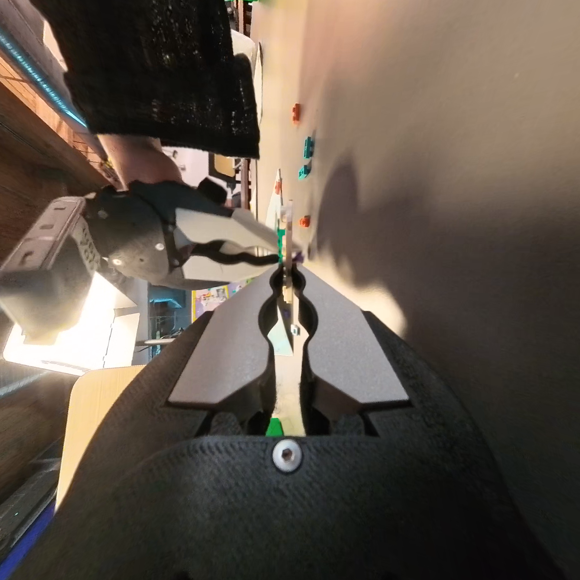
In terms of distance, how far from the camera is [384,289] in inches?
4.29

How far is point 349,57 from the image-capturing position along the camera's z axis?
0.451 feet

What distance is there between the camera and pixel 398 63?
0.323 feet

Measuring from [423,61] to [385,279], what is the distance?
3.12 inches

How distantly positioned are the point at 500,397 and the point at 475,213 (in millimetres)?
50

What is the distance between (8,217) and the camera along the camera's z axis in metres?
2.88

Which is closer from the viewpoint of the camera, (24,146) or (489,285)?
(489,285)

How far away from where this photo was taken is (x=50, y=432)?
10.432ft

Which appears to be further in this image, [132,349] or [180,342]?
[132,349]

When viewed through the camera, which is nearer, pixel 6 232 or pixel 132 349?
pixel 132 349

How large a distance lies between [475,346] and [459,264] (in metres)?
0.02

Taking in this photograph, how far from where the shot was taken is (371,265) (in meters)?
0.12

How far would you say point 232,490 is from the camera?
0.04m

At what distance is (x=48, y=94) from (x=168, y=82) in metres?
4.10

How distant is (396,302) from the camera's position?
0.10m

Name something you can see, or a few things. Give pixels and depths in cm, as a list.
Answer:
- dark sleeve (163, 78): 17.1 cm
- round plate (288, 238): 12.6 cm

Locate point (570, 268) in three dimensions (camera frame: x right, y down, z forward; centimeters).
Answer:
(5.7, -0.4, 4.9)

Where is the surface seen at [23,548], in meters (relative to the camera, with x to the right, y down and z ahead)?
(-1.291, 1.252, 1.180)
